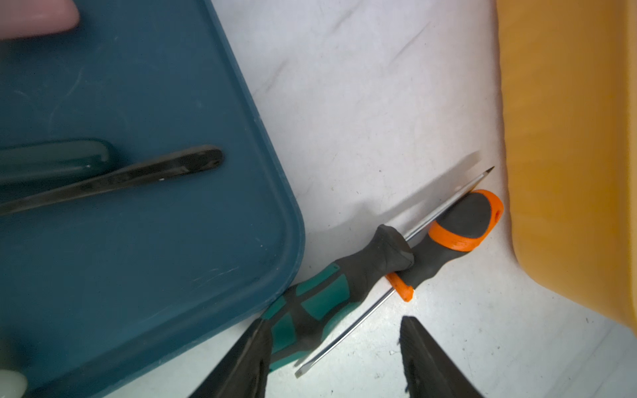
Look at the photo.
Would moving the gripper rightward in the image take it from the orange-and-black handle located at <462, 224> toward the green-and-black handle located at <327, 302>?
Answer:
no
Suppose an object were set at the exact midpoint of the green-and-black handle located at <327, 302> and the orange-and-black handle located at <462, 224>. Would it show up right of the green-and-black handle located at <327, 302> in the image?
Answer:
yes
Is the strip of image to the left of the blue tray located at <138, 241> narrower than the strip to its right?
Answer:
yes
